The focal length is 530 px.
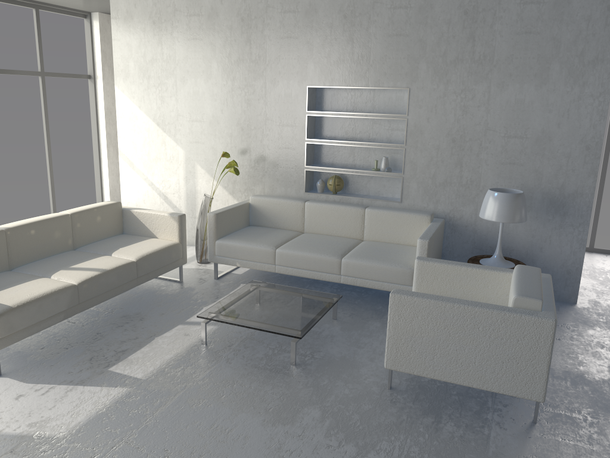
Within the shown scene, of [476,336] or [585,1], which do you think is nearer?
[476,336]

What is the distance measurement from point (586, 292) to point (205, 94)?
156 inches

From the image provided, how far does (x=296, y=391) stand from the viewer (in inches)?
114

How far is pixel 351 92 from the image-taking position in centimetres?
487

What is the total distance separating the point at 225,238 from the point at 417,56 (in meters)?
2.22

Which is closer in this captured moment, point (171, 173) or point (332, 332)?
point (332, 332)

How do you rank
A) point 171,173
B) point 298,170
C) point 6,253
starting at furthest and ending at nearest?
point 171,173
point 298,170
point 6,253

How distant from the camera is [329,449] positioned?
7.98 feet

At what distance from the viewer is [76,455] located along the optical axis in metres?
2.34

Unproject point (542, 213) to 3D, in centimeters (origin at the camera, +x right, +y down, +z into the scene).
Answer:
(192, -13, 427)

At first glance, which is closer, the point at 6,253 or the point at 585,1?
the point at 6,253

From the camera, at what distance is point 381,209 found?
14.9 ft

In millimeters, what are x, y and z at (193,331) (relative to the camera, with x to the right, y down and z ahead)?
(-763, 698, 3609)

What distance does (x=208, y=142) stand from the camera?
532 centimetres

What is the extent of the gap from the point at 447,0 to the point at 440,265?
7.37 ft

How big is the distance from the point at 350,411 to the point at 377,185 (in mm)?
2639

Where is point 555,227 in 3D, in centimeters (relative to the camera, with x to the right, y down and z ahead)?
(201, -1, 425)

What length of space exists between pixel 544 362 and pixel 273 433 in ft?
4.40

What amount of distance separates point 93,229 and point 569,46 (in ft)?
13.0

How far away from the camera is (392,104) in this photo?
4.75 meters

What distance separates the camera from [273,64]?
487 cm

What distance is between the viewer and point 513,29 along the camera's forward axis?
407cm

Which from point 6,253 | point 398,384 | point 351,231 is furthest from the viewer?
point 351,231
